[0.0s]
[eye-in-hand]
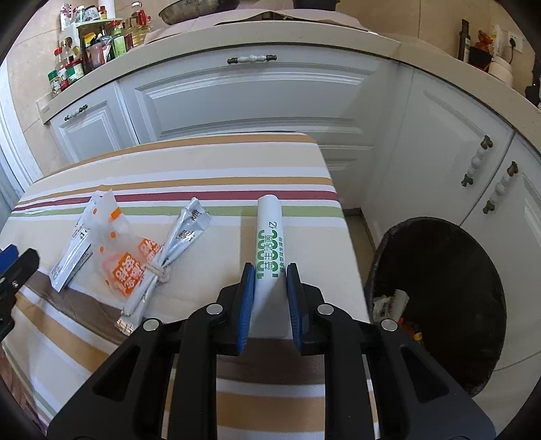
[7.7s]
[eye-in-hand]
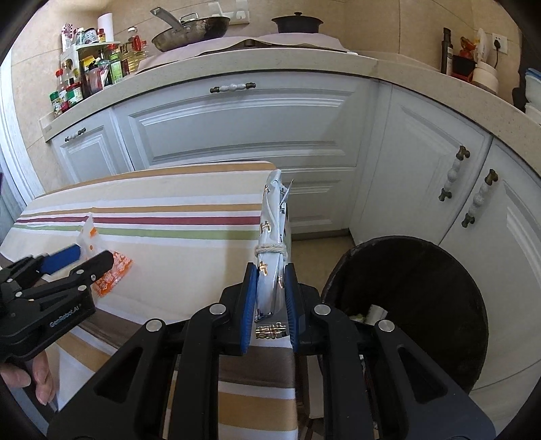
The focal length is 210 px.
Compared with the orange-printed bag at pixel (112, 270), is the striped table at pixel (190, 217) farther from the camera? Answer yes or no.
yes

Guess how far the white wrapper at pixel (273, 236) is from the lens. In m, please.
around 0.128 m

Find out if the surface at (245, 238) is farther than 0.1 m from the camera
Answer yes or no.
yes

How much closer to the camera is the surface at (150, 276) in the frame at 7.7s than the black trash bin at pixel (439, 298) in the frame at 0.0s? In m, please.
0.104 m

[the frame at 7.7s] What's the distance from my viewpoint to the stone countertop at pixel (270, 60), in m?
around 0.413 m

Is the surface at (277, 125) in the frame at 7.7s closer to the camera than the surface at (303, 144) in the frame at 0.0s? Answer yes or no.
no

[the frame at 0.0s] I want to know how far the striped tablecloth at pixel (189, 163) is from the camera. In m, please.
around 0.228 m

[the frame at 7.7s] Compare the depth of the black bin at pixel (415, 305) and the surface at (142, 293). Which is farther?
the black bin at pixel (415, 305)

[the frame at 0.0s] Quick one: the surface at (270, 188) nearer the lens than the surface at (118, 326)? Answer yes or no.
no

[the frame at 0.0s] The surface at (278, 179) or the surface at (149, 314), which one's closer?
the surface at (149, 314)

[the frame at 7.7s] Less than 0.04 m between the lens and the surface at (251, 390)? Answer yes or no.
no

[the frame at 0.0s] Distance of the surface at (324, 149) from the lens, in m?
around 0.634 m

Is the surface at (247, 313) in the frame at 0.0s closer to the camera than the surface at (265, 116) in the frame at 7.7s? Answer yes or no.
yes

